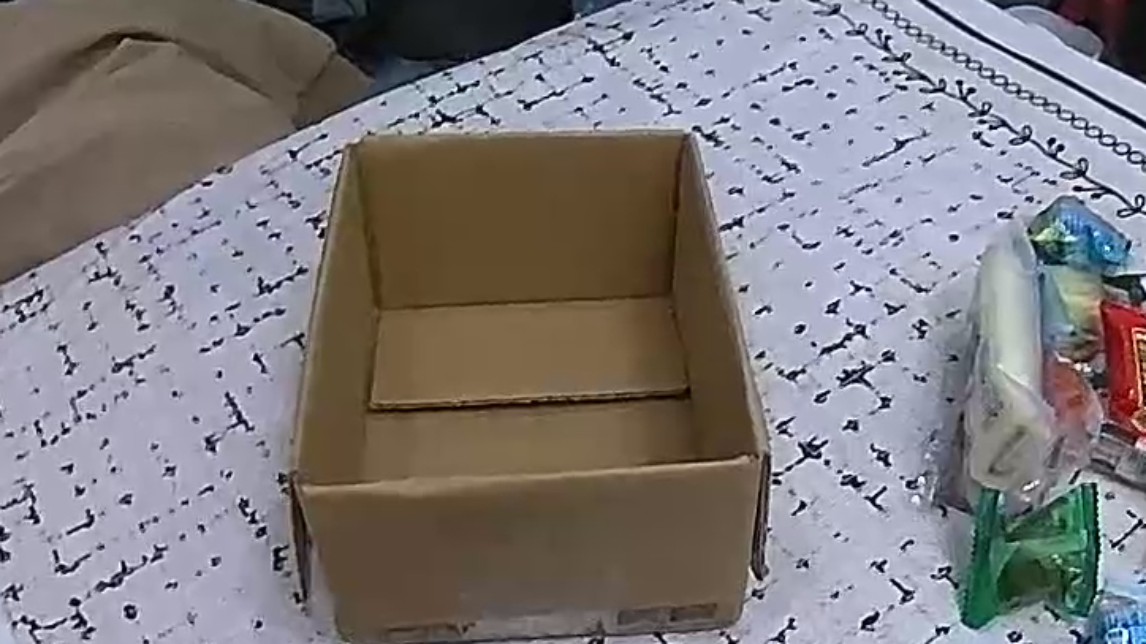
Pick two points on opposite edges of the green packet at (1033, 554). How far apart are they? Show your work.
True size ≈ 5.8 cm
Opposite edges: (959, 556), (1100, 554)
Apparent size = √((1100 − 959)² + (556 − 554)²) = 141 px
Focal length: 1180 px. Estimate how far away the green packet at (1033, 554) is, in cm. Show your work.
Depth = focal length × true size / apparent size = 1180 × 5.8 / 141 = 48.5 cm
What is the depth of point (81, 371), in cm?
53.7
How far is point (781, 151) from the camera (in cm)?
66.7
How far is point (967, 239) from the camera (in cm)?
61.6
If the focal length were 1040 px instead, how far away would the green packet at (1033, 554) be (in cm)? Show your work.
Depth = focal length × true size / apparent size = 1040 × 5.8 / 141 = 42.8 cm
